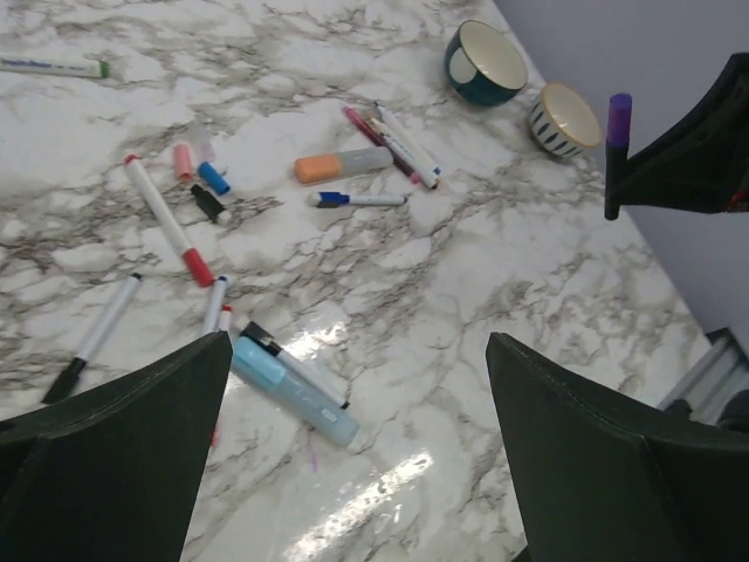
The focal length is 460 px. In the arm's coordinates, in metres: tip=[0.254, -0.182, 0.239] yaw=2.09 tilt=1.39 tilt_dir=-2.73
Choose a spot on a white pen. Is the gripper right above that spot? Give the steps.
White pen: pixel (27, 64)
Where the gripper would land: (217, 443)
Offset right in the image ≈ -0.192 m
Offset up in the image ≈ 0.271 m
Image right, in the arm's axes = (cos(yaw), sin(yaw)) = (cos(2.09), sin(2.09)) = (-0.496, 0.868)
Image up, in the arm's axes = (-sin(yaw), cos(yaw)) = (-0.868, -0.496)
Move = offset right * image right + offset up * image up = -0.192 * (-0.496, 0.868) + 0.271 * (-0.868, -0.496) = (-0.140, -0.301) m
New position = tip + move = (0.254, -0.182) + (-0.140, -0.301) = (0.114, -0.483) m
Distance to move = sqrt((-0.140)^2 + (-0.301)^2) = 0.332 m
Lined up (within 0.02 m)? 0.332 >= 0.02, so no
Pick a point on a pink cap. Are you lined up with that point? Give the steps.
Pink cap: pixel (183, 166)
Where the gripper would land: (217, 443)
Offset right in the image ≈ -0.065 m
Offset up in the image ≈ 0.216 m
Image right, in the arm's axes = (cos(yaw), sin(yaw)) = (cos(2.09), sin(2.09)) = (-0.496, 0.868)
Image up, in the arm's axes = (-sin(yaw), cos(yaw)) = (-0.868, -0.496)
Move = offset right * image right + offset up * image up = -0.065 * (-0.496, 0.868) + 0.216 * (-0.868, -0.496) = (-0.155, -0.164) m
New position = tip + move = (0.254, -0.182) + (-0.155, -0.164) = (0.099, -0.346) m
Distance to move = sqrt((-0.155)^2 + (-0.164)^2) = 0.226 m
Lined up (within 0.02 m)? 0.226 >= 0.02, so no
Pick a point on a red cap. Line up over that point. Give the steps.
Red cap: pixel (191, 258)
Where the gripper would land: (217, 443)
Offset right in the image ≈ -0.043 m
Offset up in the image ≈ 0.134 m
Image right, in the arm's axes = (cos(yaw), sin(yaw)) = (cos(2.09), sin(2.09)) = (-0.496, 0.868)
Image up, in the arm's axes = (-sin(yaw), cos(yaw)) = (-0.868, -0.496)
Move = offset right * image right + offset up * image up = -0.043 * (-0.496, 0.868) + 0.134 * (-0.868, -0.496) = (-0.095, -0.104) m
New position = tip + move = (0.254, -0.182) + (-0.095, -0.104) = (0.159, -0.286) m
Distance to move = sqrt((-0.095)^2 + (-0.104)^2) = 0.141 m
Lined up before the move (within 0.02 m)? 0.141 >= 0.02, so no
